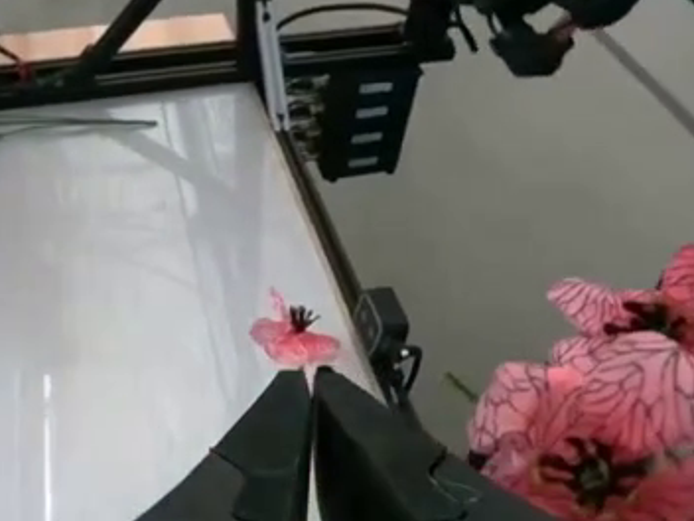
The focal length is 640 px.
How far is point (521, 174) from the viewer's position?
2.316 meters

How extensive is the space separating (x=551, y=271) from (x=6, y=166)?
5.508 feet

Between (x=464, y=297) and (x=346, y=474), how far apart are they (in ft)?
6.063

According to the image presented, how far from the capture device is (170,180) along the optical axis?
691 mm

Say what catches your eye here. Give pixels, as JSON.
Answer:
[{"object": "pink spray", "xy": [624, 399]}]

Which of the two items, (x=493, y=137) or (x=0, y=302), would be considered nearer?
(x=0, y=302)

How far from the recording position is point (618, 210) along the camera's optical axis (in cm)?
226.5

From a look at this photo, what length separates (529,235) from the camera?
2114mm

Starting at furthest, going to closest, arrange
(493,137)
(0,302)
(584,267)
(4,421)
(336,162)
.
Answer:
1. (493,137)
2. (584,267)
3. (336,162)
4. (0,302)
5. (4,421)

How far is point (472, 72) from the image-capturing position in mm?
2715

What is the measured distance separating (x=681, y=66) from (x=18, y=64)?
9.678 feet

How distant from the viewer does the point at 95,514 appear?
17.37 inches

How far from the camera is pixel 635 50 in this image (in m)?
3.038

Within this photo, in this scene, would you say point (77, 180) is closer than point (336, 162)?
Yes

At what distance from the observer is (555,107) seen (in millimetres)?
2623

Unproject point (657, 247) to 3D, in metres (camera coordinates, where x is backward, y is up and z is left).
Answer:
(-2.176, 0.037, -0.968)

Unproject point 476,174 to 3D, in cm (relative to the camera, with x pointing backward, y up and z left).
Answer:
(-227.9, 29.0, -42.9)

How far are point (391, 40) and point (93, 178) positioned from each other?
472 mm
